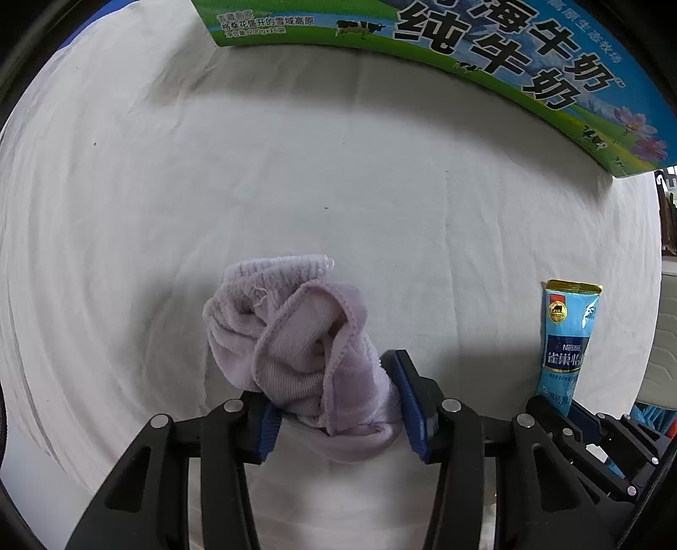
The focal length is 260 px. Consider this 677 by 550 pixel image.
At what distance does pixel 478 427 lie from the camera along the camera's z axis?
63 millimetres

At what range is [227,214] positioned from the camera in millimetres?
119

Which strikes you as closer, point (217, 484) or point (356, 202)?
point (217, 484)

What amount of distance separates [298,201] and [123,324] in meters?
0.127

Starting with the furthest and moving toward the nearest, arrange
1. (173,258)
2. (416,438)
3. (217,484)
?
(173,258) > (416,438) > (217,484)

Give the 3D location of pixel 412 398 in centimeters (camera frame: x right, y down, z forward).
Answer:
(2.5, 4.0, 8.3)

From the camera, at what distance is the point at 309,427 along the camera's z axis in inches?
3.42

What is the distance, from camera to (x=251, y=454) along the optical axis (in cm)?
6.2

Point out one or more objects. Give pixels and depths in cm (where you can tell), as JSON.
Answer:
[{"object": "white-covered bench", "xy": [127, 191]}, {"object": "bunched lilac cloth", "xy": [292, 334], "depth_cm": 7.9}]

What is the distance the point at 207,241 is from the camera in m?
0.118

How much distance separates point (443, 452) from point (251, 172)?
146 millimetres

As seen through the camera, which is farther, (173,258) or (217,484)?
(173,258)

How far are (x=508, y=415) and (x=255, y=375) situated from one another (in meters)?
0.144

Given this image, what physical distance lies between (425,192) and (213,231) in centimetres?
11.1

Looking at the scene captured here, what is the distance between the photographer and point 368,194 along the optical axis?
0.400ft

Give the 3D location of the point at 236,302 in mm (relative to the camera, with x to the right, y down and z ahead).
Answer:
(-38, 6, 88)

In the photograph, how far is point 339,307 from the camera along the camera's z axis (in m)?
0.079

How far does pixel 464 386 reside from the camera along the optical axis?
0.119 metres
